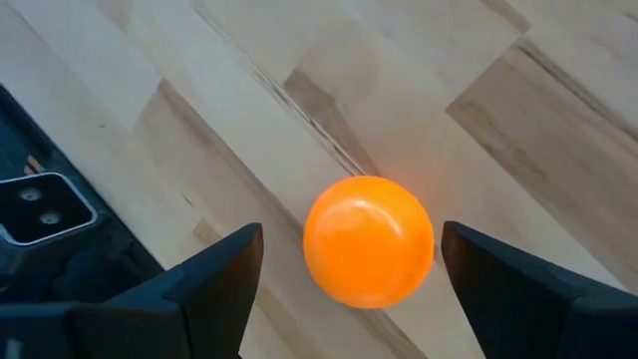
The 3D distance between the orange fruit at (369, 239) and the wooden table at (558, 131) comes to 96 mm.
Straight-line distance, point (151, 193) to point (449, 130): 174 mm.
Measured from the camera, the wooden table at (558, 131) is 133 mm away.
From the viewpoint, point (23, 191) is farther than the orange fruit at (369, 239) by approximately 84 mm.
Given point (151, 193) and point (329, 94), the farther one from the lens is point (151, 193).
